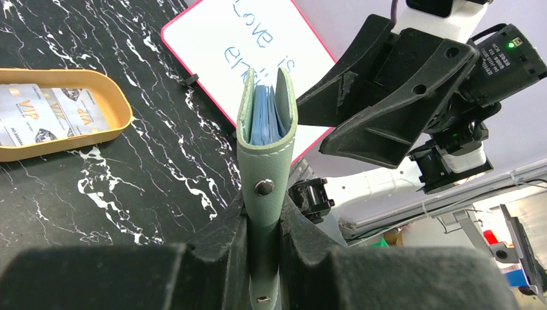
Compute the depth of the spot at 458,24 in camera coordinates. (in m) 0.213 m.
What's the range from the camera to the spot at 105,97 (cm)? 43.6 cm.
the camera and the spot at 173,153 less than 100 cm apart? Yes.
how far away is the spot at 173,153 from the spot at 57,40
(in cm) 24.9 cm.
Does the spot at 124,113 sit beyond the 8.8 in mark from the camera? Yes.
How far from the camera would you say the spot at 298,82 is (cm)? 67.3 cm.
